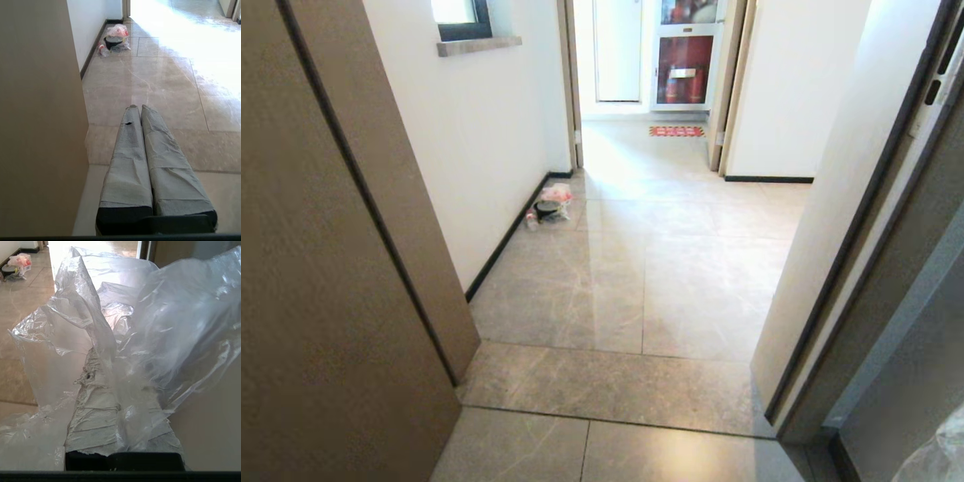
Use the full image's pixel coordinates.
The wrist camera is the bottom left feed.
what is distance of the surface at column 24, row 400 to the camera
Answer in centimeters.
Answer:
Approximately 86.9 cm.
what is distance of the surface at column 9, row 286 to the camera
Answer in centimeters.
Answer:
Approximately 159.7 cm.
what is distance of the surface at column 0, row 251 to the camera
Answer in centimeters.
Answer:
Approximately 177.6 cm.
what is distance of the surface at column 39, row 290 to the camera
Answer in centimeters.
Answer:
Approximately 156.8 cm.
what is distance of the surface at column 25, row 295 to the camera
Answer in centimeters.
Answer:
Approximately 150.5 cm.
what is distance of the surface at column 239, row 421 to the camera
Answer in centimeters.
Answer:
Approximately 36.5 cm.
